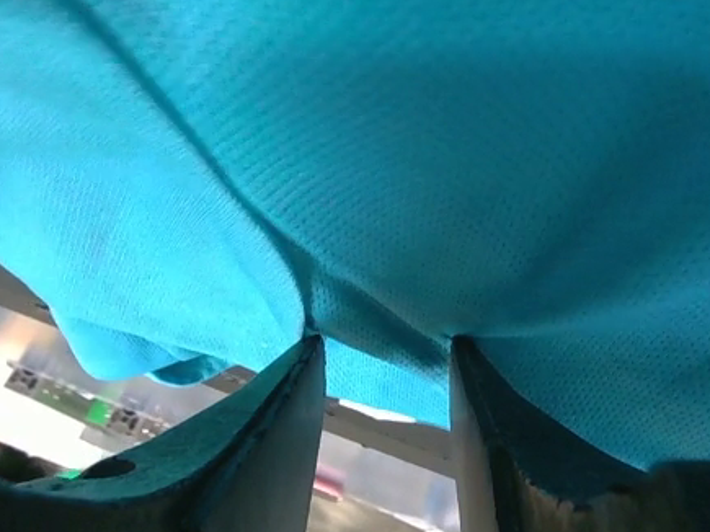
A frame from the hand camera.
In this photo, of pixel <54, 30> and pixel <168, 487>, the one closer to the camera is pixel <168, 487>.
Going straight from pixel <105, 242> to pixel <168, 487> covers 106 millimeters.
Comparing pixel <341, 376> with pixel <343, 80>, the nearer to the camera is pixel <343, 80>.
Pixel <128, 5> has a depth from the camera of 99 millimeters.
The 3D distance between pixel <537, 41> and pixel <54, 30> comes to 78 millimeters.
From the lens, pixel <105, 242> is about 158 millimeters away.
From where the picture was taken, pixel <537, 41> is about 79 millimeters away.
